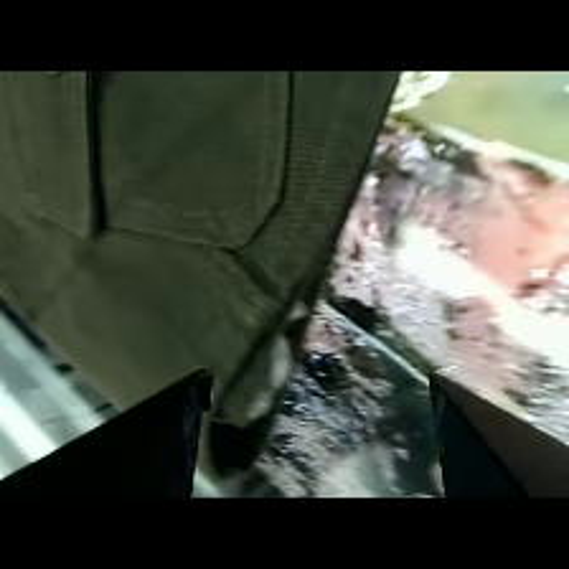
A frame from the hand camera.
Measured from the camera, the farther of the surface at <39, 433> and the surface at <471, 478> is the surface at <39, 433>.
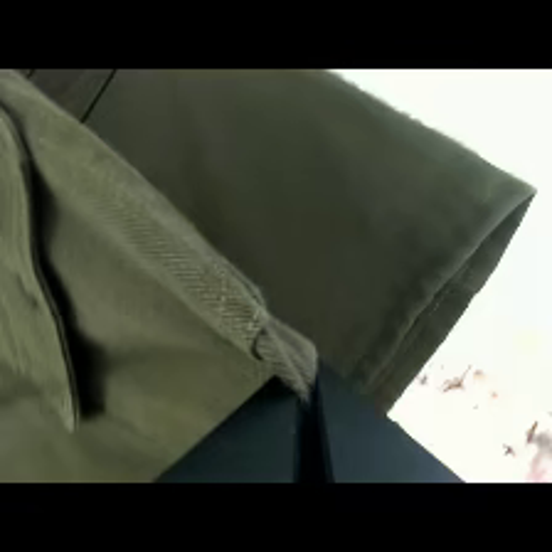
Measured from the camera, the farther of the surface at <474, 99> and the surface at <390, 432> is the surface at <474, 99>.
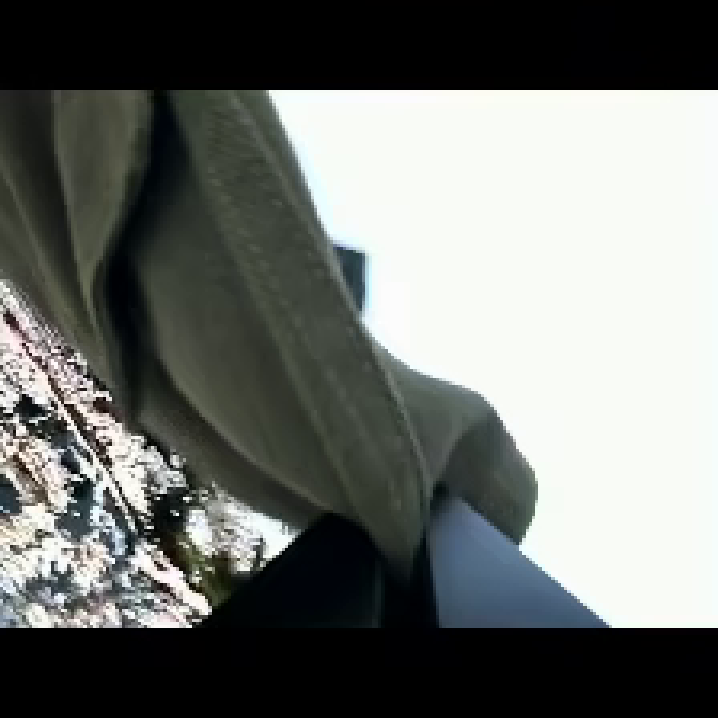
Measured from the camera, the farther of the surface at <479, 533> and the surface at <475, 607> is the surface at <479, 533>.
